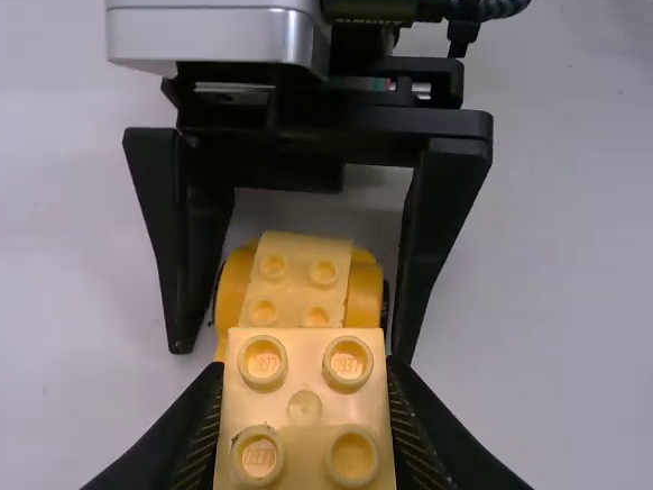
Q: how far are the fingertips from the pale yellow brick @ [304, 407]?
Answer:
9 millimeters
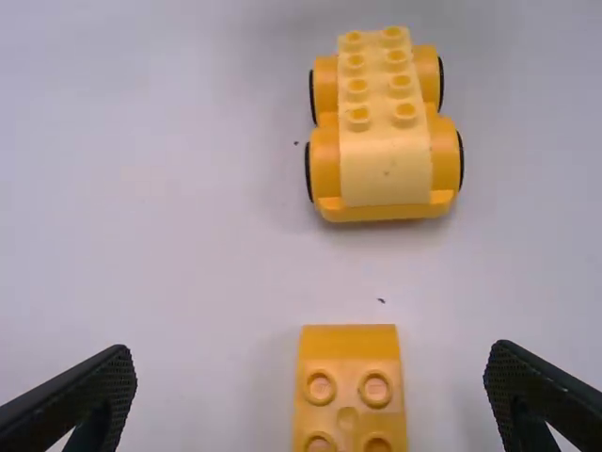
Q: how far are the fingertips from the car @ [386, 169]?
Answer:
70 millimeters
